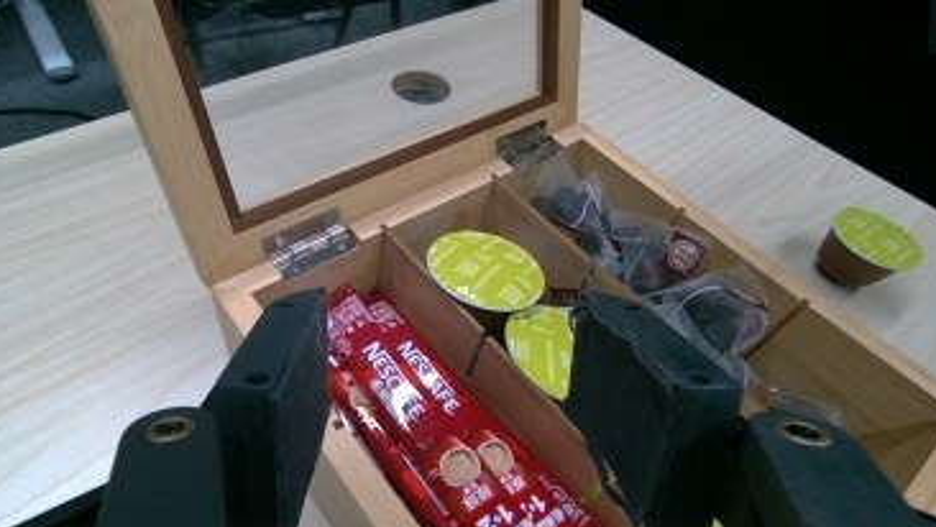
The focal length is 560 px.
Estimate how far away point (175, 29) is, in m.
0.182
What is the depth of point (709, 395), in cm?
7.2
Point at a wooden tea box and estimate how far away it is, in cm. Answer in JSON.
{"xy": [310, 165], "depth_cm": 24.0}
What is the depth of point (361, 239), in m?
0.248
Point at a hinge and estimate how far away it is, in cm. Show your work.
Position in the image: (313, 241)
Edge pixels: (272, 261), (347, 227)
Size in pixels = √((347 − 272)² + (261 − 227)²) = 82 px
True size ≈ 3.7 cm
Depth = focal length × true size / size in pixels = 560 × 3.7 / 82 = 25.3 cm
